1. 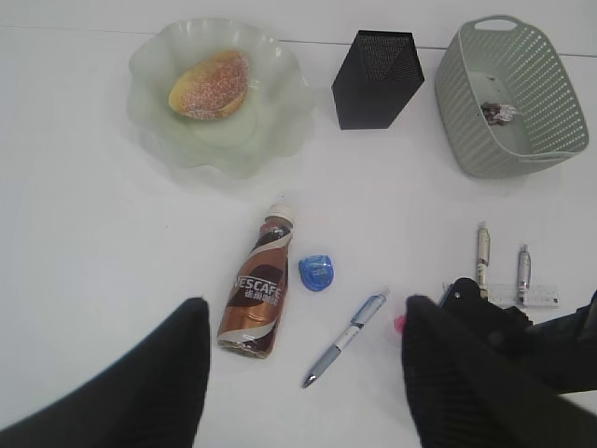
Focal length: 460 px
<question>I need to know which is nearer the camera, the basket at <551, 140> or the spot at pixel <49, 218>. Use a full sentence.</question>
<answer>Measured from the camera, the closer of the basket at <551, 140> and the spot at pixel <49, 218> is the spot at pixel <49, 218>.</answer>
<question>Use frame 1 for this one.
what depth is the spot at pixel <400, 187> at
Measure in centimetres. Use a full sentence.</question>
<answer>Looking through the camera, the spot at pixel <400, 187> is about 60.8 cm away.</answer>
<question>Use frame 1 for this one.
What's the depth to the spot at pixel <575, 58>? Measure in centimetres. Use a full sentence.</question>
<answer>The estimated depth of the spot at pixel <575, 58> from the camera is 76.9 cm.</answer>
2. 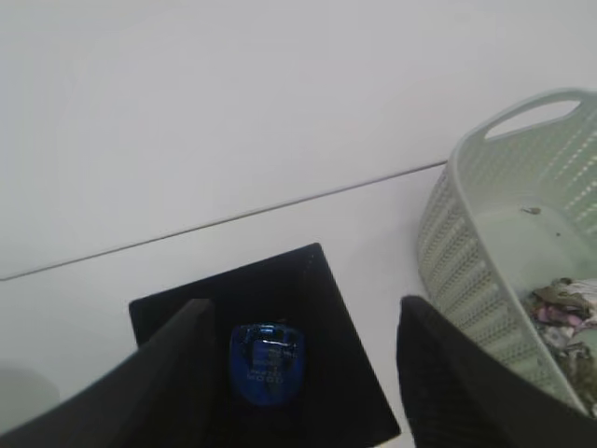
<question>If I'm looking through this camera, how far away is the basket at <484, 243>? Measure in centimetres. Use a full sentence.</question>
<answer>The camera is separated from the basket at <484, 243> by 20.1 cm.</answer>
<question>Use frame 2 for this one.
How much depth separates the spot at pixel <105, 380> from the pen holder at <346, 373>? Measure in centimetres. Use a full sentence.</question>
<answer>The offset in depth of the pen holder at <346, 373> relative to the spot at pixel <105, 380> is 8.1 cm.</answer>
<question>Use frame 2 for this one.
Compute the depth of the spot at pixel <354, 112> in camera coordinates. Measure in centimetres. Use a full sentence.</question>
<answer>In camera coordinates, the spot at pixel <354, 112> has a depth of 34.8 cm.</answer>
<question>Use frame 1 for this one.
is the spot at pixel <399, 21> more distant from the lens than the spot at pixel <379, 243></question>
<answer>Yes.</answer>
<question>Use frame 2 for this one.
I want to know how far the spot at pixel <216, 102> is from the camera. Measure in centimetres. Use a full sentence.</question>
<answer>The estimated depth of the spot at pixel <216, 102> from the camera is 33.4 cm.</answer>
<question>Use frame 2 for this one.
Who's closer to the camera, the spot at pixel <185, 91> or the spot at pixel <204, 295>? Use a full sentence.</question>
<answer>Between the spot at pixel <185, 91> and the spot at pixel <204, 295>, the one that comes first in depth is the spot at pixel <204, 295>.</answer>
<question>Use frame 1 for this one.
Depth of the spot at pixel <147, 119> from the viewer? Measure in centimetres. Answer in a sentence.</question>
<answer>The distance from the camera to the spot at pixel <147, 119> comes out to 51.8 cm.</answer>
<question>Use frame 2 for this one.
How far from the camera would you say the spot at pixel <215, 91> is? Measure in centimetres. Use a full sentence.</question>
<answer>The camera sees the spot at pixel <215, 91> at a depth of 33.9 cm.</answer>
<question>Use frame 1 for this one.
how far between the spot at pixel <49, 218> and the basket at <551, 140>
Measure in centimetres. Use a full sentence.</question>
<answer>A string stretched from the spot at pixel <49, 218> to the basket at <551, 140> would measure 63.9 cm.</answer>
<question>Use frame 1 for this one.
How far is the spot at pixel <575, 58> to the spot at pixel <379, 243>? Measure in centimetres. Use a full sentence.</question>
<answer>A straight line from the spot at pixel <575, 58> to the spot at pixel <379, 243> would be 50.3 cm long.</answer>
